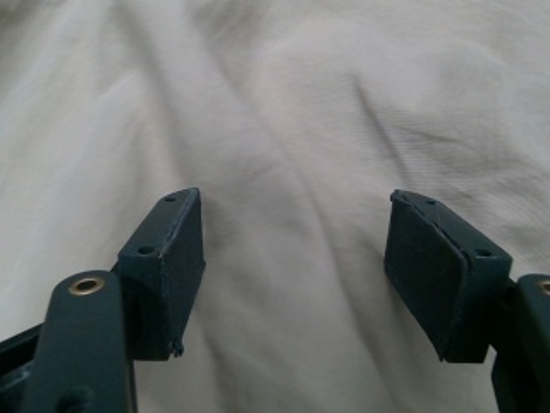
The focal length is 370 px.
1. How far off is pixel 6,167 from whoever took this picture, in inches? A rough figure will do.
6
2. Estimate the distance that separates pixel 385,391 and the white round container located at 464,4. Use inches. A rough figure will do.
not in frame
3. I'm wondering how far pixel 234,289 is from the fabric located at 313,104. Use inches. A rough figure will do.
3
